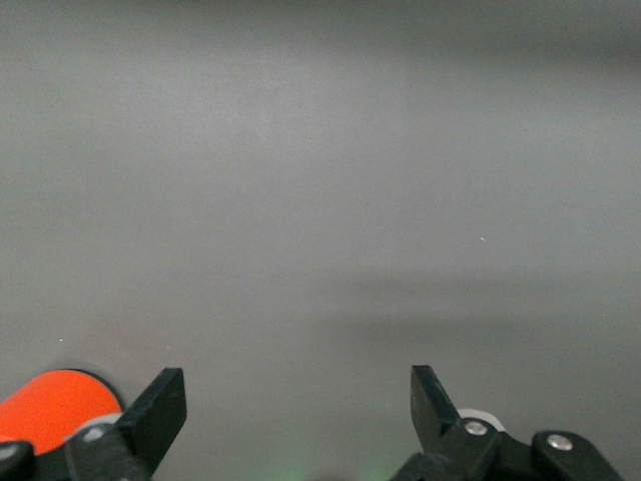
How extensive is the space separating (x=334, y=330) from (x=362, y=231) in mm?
171

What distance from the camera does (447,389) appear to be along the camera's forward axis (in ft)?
2.17

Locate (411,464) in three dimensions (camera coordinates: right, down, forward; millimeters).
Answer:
(19, 48, 84)

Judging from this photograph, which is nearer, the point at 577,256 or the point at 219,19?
the point at 219,19

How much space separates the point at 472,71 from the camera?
1.878 ft

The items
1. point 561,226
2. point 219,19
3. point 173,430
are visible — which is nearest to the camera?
point 173,430

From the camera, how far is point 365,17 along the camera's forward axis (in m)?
0.56

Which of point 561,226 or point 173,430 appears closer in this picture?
point 173,430

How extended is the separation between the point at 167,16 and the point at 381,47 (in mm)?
318

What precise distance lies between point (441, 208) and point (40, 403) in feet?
2.34

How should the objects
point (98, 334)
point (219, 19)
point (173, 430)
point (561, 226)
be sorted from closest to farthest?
point (173, 430)
point (219, 19)
point (561, 226)
point (98, 334)

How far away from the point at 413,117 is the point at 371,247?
0.682ft

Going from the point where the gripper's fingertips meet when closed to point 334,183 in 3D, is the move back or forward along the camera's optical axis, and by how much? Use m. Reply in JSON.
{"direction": "forward", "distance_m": 0.442}

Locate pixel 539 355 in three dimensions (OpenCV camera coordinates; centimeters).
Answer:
(36.4, 18.6, 64.9)

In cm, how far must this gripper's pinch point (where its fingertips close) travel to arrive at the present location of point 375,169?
48.0

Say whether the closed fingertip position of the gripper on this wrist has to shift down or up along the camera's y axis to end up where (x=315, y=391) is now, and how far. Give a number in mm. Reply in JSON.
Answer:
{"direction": "down", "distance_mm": 191}

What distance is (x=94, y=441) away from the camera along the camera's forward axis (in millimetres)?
103

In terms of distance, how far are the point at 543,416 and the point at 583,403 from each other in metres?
0.07

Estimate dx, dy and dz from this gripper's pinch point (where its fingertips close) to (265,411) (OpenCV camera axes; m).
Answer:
(-0.091, 0.229, 0.513)

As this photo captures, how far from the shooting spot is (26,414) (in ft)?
2.00

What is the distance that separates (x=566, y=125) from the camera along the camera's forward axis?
58.3cm

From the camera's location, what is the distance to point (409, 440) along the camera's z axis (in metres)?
0.68

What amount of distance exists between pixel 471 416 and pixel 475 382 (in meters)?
0.60

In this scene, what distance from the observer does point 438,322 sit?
25.29 inches

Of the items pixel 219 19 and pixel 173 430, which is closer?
pixel 173 430

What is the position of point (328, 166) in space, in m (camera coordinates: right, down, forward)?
(0.007, -0.121, 0.602)

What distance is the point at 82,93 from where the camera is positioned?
1.932 ft
